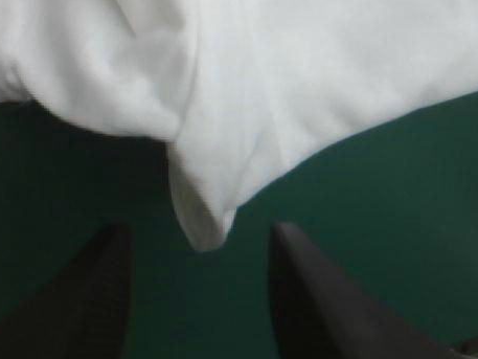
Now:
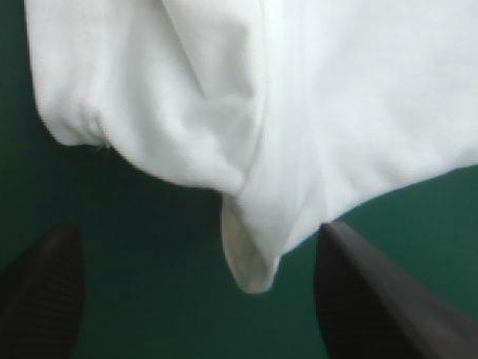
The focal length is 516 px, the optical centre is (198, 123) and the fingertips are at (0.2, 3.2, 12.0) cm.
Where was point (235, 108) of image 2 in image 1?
[166, 42]
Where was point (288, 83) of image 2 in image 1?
[225, 10]
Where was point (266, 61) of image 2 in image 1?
out of view
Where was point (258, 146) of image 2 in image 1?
[194, 82]
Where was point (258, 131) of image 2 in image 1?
[193, 67]
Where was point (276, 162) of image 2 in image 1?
[216, 101]
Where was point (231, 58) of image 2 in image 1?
out of view
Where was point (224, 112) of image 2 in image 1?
[154, 48]
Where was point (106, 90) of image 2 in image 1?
[23, 35]
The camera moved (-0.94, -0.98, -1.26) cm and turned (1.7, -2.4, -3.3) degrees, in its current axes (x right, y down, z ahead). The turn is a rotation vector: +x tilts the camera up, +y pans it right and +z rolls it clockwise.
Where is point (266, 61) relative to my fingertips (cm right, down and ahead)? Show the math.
Match in image 1: out of view, so can't triangulate
Depth ~ 14.2 cm
Right of the camera = (x - centre x) * depth / focal length = (266 - 198) * 14.2 / 516 = 1.9 cm
Down from the camera = (y - centre y) * depth / focal length = (61 - 123) * 14.2 / 516 = -1.7 cm
From the fingertips = (right, down, depth) - fingertips = (1.9, -1.7, 14.2) - (0.2, 3.2, 12.0) = (1.7, -4.9, 2.2) cm
Between the fingers? no
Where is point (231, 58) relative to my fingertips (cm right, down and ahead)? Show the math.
Match in image 1: out of view, so can't triangulate
Depth ~ 14.0 cm
Right of the camera = (x - centre x) * depth / focal length = (231 - 198) * 14.0 / 516 = 0.9 cm
Down from the camera = (y - centre y) * depth / focal length = (58 - 123) * 14.0 / 516 = -1.8 cm
From the fingertips = (right, down, depth) - fingertips = (0.9, -1.8, 14.0) - (0.2, 3.2, 12.0) = (0.7, -5.0, 2.0) cm
Between the fingers? no
